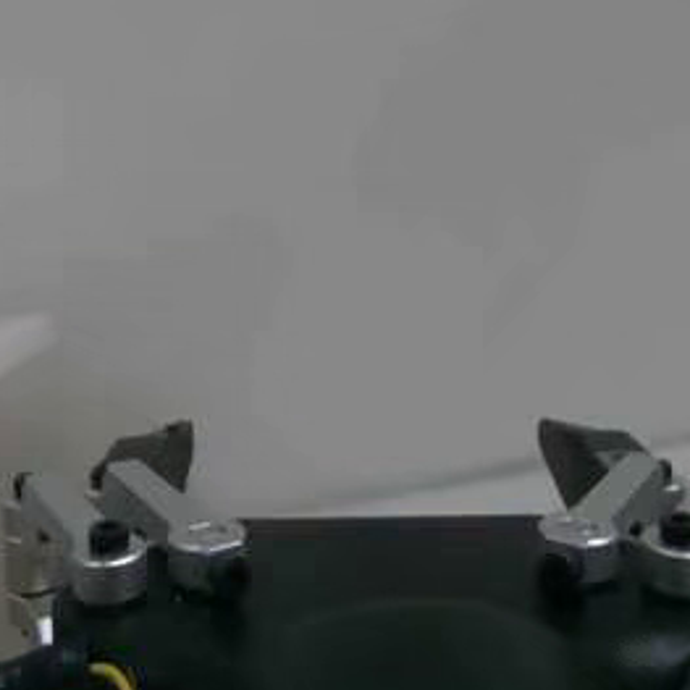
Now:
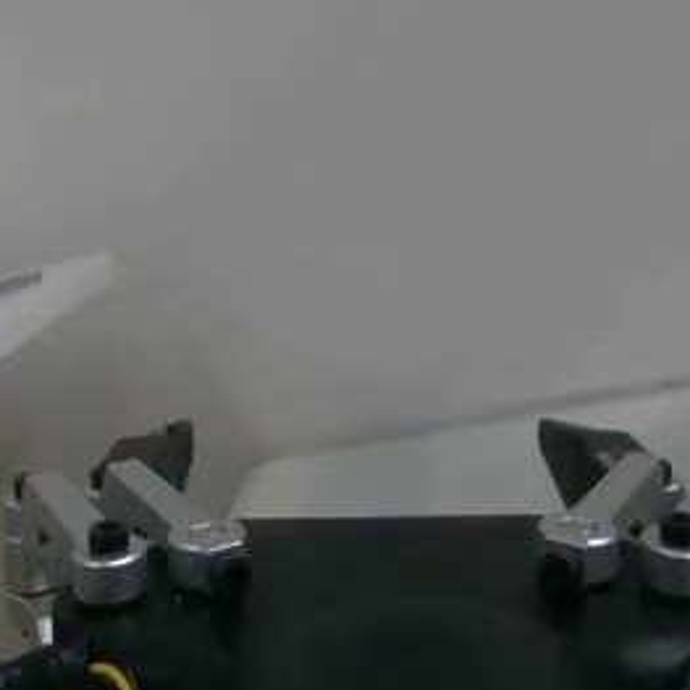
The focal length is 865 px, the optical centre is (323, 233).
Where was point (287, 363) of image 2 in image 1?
[232, 427]
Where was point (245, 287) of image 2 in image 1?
[189, 348]
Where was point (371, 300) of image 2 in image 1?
[318, 362]
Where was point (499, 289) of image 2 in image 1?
[450, 351]
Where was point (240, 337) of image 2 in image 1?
[183, 399]
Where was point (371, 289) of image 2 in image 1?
[318, 351]
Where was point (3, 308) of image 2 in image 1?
out of view
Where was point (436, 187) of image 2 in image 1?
[385, 247]
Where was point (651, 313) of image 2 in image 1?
[604, 376]
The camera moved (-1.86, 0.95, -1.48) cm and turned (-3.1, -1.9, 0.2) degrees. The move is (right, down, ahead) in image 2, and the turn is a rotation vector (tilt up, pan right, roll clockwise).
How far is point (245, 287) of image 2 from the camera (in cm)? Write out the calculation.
In image 1: (189, 348)
Lens distortion: small
Corrected for the turn = (189, 348) rotated by (3.1, 1.9, -0.2) degrees = (219, 301)
Shift in x = 219 - 245 = -26 px
Pixels from centre = 219 - 323 = -104 px
Depth = (focal length * move right - pixels from centre * move ahead) / shift = (865 * (-1.86) - (-104) * (-1.48)) / (-26) = (-1608.9 - 153.92) / (-26) = -1762.82 / (-26) = 67.8 cm
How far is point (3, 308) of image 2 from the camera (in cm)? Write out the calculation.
In image 1: out of view, so can't triangulate
Depth by eye ≈ 51.8 cm
